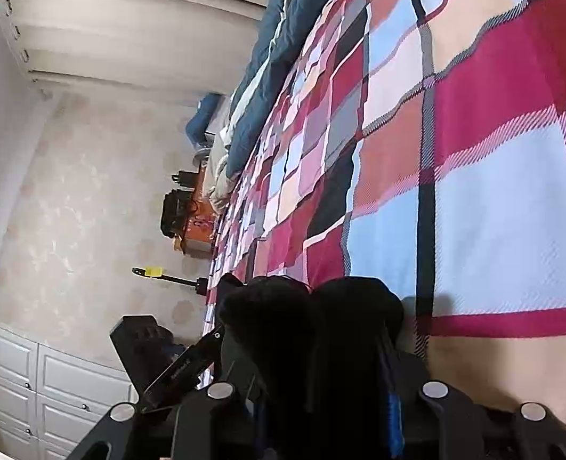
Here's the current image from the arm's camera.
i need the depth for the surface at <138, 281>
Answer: 2.140 m
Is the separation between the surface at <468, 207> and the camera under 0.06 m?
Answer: no
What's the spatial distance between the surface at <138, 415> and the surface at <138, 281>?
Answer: 2.318 m
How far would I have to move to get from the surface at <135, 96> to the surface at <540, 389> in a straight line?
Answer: 2.655 m
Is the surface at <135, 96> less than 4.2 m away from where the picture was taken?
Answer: yes
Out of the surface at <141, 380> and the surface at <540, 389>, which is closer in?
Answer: the surface at <540, 389>
